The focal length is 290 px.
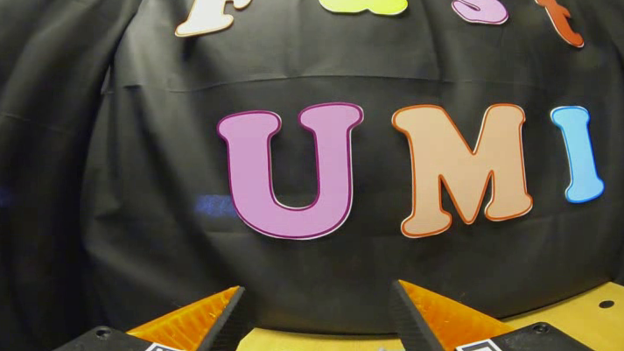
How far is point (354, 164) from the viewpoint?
0.561 m

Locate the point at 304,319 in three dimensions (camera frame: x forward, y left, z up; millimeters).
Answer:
(577, 18, -382)

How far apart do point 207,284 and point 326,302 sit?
28.9cm

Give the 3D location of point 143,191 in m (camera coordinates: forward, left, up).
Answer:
(0.606, 0.420, -0.050)

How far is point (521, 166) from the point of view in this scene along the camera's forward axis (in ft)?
1.590

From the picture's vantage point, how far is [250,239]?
0.591 m

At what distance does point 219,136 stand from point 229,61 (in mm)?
223

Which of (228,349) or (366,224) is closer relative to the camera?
(228,349)

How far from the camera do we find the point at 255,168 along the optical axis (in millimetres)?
594

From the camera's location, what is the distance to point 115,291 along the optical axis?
56.1cm

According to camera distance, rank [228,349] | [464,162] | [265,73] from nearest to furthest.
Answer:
[228,349] → [464,162] → [265,73]

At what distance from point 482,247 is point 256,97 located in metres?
0.626

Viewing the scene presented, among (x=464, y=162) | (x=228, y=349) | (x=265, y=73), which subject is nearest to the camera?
(x=228, y=349)

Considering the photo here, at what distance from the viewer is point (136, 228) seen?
59.5 cm

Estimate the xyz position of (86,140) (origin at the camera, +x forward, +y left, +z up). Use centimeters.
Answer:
(56.4, 60.6, 9.5)

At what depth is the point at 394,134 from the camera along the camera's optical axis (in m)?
0.554

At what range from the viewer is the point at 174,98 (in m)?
0.631

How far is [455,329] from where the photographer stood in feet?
0.276

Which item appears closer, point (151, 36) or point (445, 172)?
point (445, 172)

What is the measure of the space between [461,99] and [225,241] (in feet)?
2.096

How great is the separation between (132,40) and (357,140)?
74.5 cm

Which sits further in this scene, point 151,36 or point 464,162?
point 151,36

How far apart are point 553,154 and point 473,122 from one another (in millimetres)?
235
